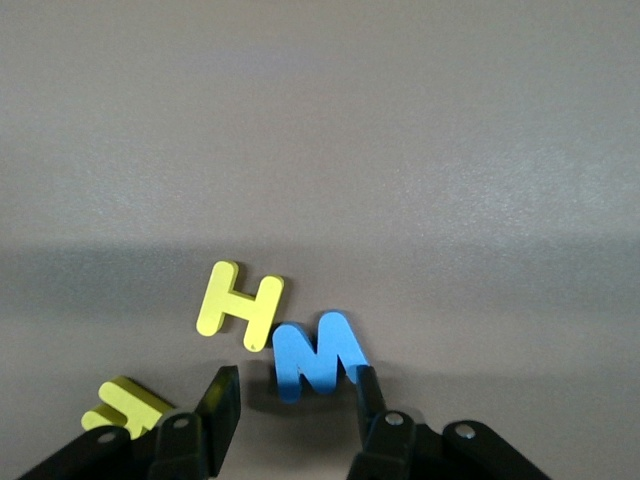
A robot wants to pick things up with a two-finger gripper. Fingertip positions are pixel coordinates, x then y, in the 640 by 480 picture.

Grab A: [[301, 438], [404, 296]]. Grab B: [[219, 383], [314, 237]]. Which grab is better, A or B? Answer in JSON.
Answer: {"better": "B", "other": "slips"}

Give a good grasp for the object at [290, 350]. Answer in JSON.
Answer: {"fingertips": [[201, 262], [353, 392]]}

